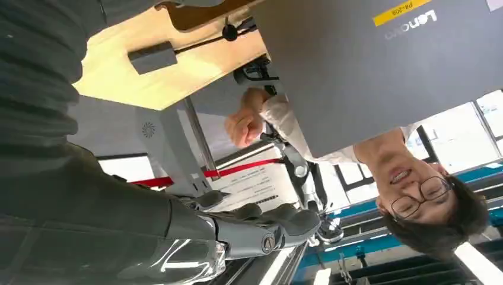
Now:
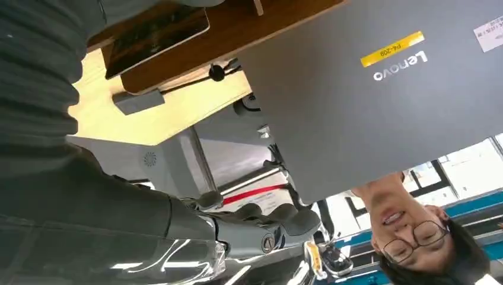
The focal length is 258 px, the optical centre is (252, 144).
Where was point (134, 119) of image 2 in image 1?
[145, 81]
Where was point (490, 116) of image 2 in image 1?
[490, 73]
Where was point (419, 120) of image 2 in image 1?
[425, 77]
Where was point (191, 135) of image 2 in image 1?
[188, 109]
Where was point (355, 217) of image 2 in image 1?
[345, 191]
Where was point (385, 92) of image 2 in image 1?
[393, 51]
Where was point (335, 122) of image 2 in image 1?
[346, 79]
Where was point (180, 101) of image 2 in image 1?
[191, 63]
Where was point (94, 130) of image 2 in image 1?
[105, 91]
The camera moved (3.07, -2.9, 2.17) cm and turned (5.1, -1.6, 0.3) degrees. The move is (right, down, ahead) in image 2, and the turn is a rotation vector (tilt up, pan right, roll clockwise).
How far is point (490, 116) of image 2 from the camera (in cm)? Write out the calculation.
In image 1: (490, 73)
Lens distortion: small
Corrected for the turn = (490, 73) rotated by (-5.1, 1.6, -0.3) degrees = (498, 94)
Disparity in y = 94 - 116 = -22 px
Pixels from centre = 94 - 144 = -50 px
Depth = (focal length * move down - pixels from centre * move ahead) / disparity = (258 * (-2.9) - (-50) * 2.17) / (-22) = (-748.2 - (-108.5)) / (-22) = -639.7 / (-22) = 29.1 cm
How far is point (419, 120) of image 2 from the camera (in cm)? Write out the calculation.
In image 1: (425, 77)
Lens distortion: small
Corrected for the turn = (425, 77) rotated by (-5.1, 1.6, -0.3) degrees = (432, 99)
Disparity in y = 99 - 120 = -21 px
Pixels from centre = 99 - 144 = -45 px
Depth = (focal length * move down - pixels from centre * move ahead) / disparity = (258 * (-2.9) - (-45) * 2.17) / (-21) = (-748.2 - (-97.65)) / (-21) = -650.55 / (-21) = 31.0 cm
